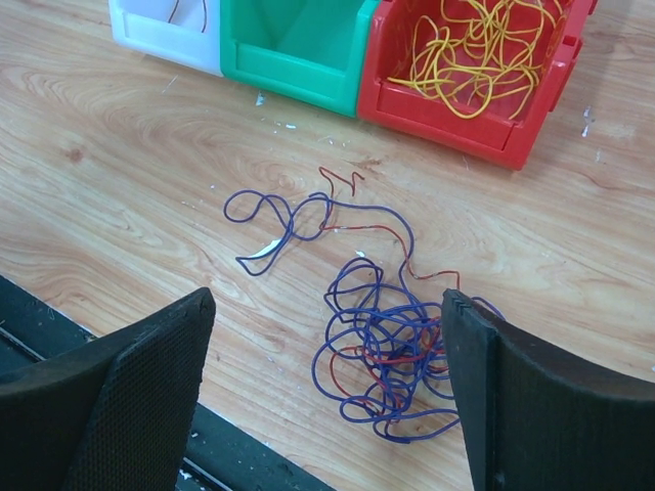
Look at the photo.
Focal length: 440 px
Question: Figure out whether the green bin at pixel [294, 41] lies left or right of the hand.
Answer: Left.

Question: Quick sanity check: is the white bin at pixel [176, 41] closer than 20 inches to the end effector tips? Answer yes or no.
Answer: Yes.

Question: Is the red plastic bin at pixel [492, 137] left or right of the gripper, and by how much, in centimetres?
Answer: Right 9.8 centimetres.

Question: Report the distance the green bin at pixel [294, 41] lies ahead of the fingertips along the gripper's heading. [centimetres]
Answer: 30.3 centimetres.

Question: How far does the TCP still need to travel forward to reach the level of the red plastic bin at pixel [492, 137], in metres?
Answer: 0.150 metres.

